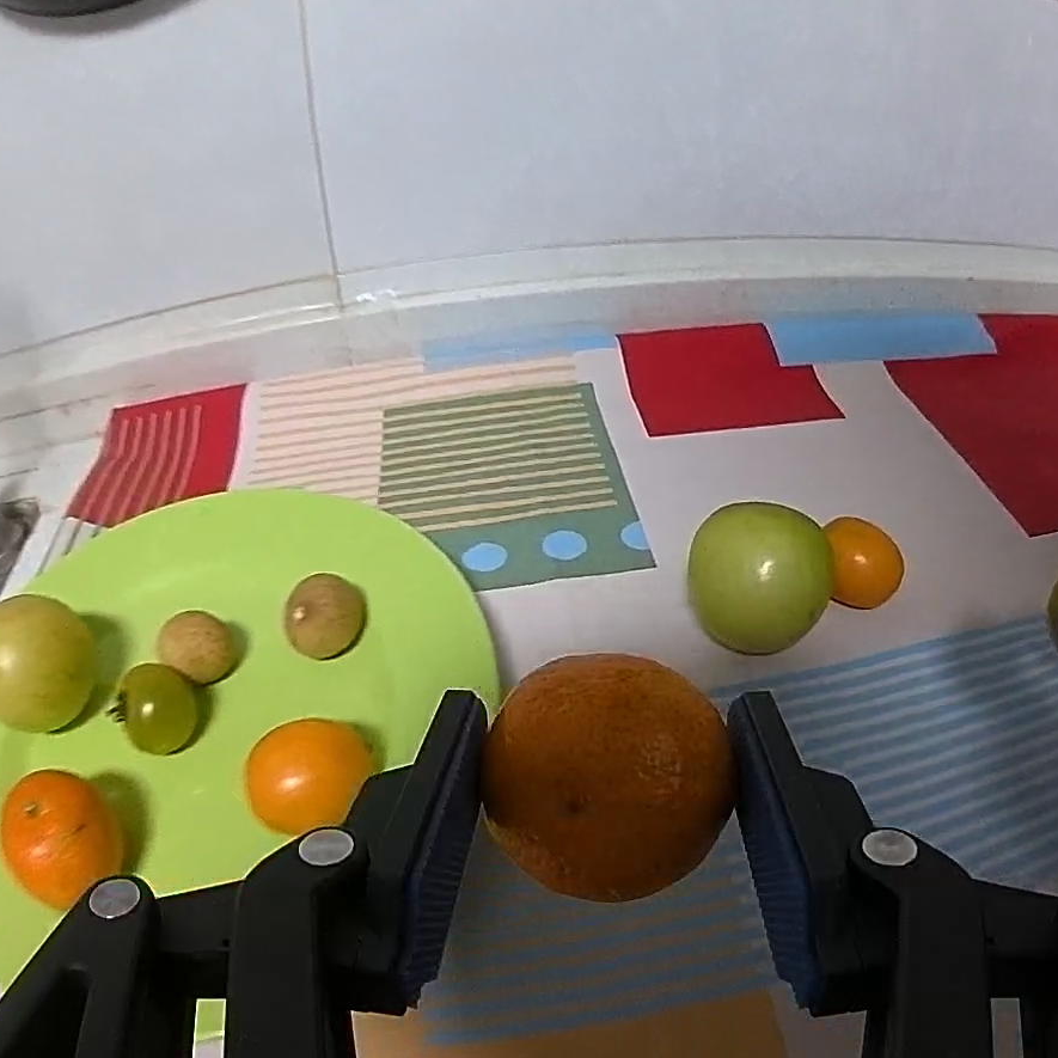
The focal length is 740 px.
Which direction, right or left as seen in the image, should the green fruit @ (757,560) be nudged to get it closer to the orange @ (305,770)?
left
Which way should the camera turn, left or right, for the green plate @ (232,555) to still be visible after whatever is at the centre of the current view has left the frame?
left
Does nudging the green fruit @ (757,560) on its right side, as the camera sees it, move it farther or closer, relative to the orange @ (305,770)?
closer
Would turning the camera left swing it toward or away from the green plate @ (232,555)?
toward
Scanning this photo from bottom to top, which do you reach first, the orange @ (305,770) or the green fruit @ (757,560)?
the orange
